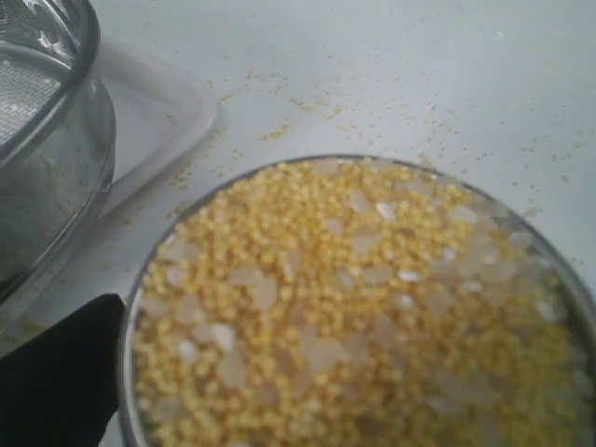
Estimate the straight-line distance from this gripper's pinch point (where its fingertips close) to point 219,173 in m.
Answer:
0.093

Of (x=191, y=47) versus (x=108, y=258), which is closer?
(x=108, y=258)

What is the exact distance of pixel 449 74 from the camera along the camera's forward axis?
0.259m

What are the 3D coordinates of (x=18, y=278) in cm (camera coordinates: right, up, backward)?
(-7.4, -2.0, -12.3)

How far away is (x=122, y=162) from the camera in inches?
7.58

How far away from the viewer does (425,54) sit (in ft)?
0.897

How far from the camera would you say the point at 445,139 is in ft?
0.717

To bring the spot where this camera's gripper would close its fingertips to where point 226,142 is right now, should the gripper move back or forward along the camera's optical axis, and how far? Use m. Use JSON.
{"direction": "forward", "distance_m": 0.088}

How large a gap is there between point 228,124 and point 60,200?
10.4 centimetres

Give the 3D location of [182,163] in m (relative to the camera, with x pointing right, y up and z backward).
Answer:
(-0.049, 0.017, -0.198)

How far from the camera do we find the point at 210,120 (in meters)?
0.204

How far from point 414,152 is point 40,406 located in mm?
174

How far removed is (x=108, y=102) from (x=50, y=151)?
4.5 cm

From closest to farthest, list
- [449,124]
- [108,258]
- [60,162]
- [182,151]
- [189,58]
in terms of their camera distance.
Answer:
[60,162] → [108,258] → [182,151] → [449,124] → [189,58]

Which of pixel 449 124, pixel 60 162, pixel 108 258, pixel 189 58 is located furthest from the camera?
pixel 189 58

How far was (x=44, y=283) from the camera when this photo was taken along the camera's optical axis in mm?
133

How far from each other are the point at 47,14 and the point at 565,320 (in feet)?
0.699

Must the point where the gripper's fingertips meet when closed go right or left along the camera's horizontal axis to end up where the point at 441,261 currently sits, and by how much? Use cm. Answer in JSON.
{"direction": "right", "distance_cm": 2.0}

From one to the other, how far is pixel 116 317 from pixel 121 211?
0.253 feet

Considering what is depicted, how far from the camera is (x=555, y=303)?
6.6 cm

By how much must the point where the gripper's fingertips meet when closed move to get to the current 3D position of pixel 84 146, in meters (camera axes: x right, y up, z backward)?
(-0.062, 0.048, -0.012)

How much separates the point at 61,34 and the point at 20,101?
3.4cm

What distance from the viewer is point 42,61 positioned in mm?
210

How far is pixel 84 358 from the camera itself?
0.095 meters

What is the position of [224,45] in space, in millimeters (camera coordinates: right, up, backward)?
(-41, 91, -265)

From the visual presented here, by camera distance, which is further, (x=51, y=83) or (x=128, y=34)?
(x=128, y=34)

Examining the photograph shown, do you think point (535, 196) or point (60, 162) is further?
point (535, 196)
